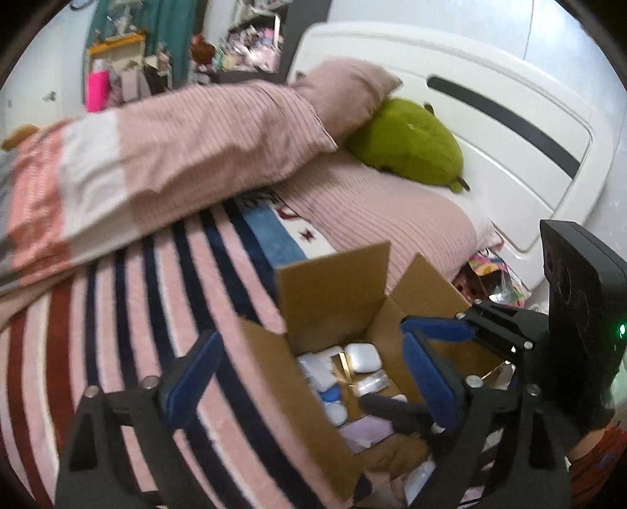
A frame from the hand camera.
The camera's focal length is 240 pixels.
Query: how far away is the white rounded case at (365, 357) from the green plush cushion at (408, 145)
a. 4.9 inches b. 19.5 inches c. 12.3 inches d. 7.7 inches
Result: b
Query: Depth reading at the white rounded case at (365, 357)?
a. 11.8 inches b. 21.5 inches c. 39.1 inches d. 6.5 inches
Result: a
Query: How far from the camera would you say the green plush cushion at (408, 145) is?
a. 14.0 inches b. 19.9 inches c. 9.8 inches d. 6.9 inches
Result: b
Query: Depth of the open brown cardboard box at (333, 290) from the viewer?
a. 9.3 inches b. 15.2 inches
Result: a
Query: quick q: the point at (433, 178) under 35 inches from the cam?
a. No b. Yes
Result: b
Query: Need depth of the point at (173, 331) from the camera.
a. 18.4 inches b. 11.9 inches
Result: b
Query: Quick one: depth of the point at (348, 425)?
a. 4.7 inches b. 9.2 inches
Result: b
